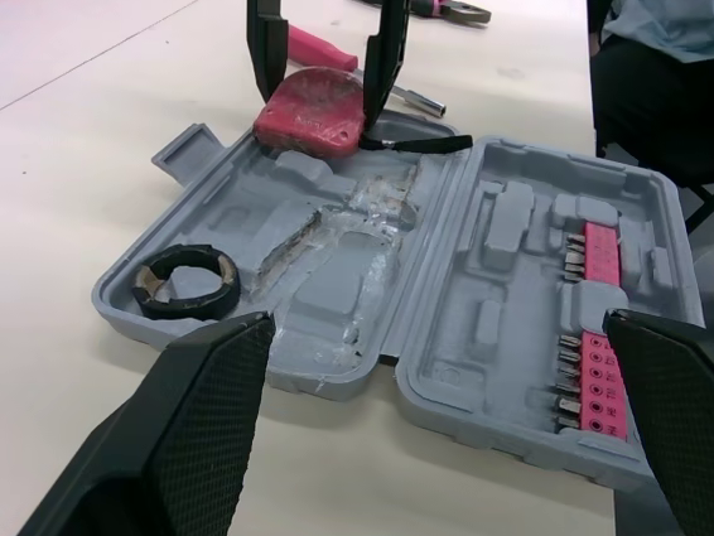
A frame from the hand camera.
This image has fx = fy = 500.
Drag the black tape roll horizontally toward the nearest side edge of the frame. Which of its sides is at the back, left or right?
Right.
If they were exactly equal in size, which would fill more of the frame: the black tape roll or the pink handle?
The black tape roll.
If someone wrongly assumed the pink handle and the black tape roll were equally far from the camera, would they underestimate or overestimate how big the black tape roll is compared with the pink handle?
Overestimate.
